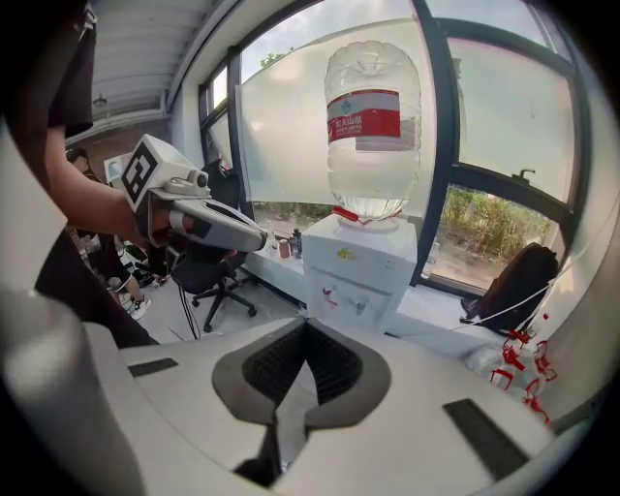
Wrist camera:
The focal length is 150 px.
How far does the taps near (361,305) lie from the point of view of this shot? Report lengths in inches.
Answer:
Maybe 14.8 in.
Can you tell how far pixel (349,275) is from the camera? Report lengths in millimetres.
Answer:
I'd say 373 mm.
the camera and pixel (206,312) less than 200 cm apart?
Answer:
Yes.
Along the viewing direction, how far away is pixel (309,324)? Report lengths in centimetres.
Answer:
Depth: 9.9 cm.
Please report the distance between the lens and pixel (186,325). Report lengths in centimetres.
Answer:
Somewhere near 96.3 cm.
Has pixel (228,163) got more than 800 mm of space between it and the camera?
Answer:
Yes.
